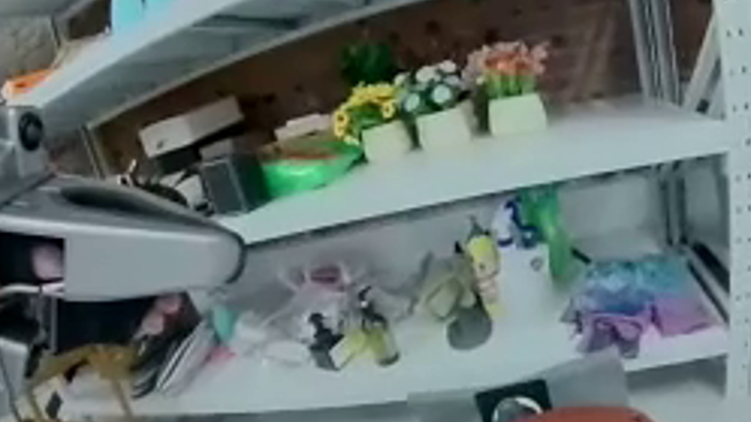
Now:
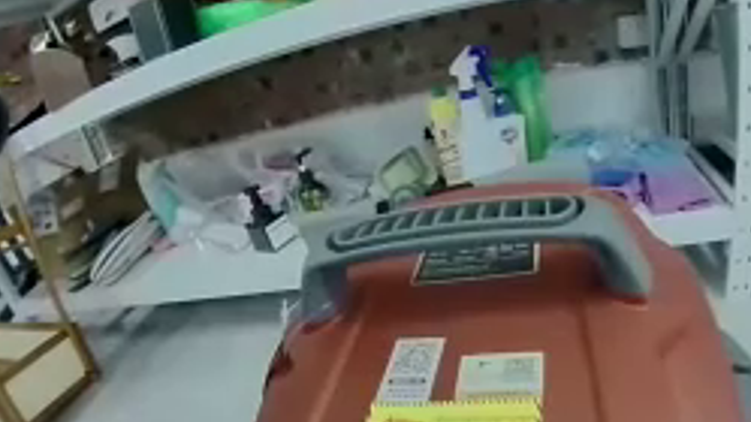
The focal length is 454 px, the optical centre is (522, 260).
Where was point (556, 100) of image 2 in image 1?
[571, 214]
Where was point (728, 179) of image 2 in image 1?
[724, 290]
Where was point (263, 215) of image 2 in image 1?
[326, 339]
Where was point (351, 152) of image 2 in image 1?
[387, 262]
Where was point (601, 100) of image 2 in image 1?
[610, 210]
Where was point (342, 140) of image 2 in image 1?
[378, 251]
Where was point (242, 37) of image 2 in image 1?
[318, 207]
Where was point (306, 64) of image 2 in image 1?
hidden
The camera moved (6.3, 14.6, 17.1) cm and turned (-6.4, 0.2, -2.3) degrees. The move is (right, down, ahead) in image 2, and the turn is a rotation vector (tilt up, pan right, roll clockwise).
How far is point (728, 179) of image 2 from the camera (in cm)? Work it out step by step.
Same point in image 1: (724, 290)
Lens distortion: too large to triangulate
Estimated depth ≈ 97.6 cm
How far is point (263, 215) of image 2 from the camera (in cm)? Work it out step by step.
Same point in image 1: (326, 339)
Lens distortion: too large to triangulate
Estimated depth ≈ 86.7 cm
